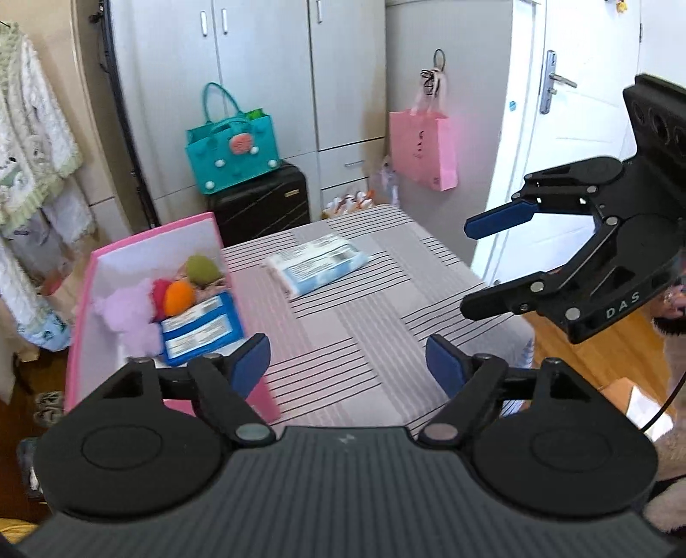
Q1. How much distance separates the camera from the green ball at <201, 269>, in metres? Reply in plain English.
A1. The range from the camera to the green ball at <201, 269> is 0.419 m.

Q2. What is the direct line distance between the pink box at <84, 301> and the black suitcase at <262, 206>, in metres? Reply in plain English.
A2. The distance of the pink box at <84, 301> from the black suitcase at <262, 206> is about 0.787 m.

Q3. how far away is the blue tissue pack at <201, 328> from the camera in this shot
Use metres. Reply in plain English.
A3. In this image, the depth of the blue tissue pack at <201, 328> is roughly 0.385 m.

Q4. If I'm looking through this camera, how far away is the striped table at <364, 327>, in metres? Reply in plain English.
A4. The camera depth at the striped table at <364, 327> is 0.411 m.

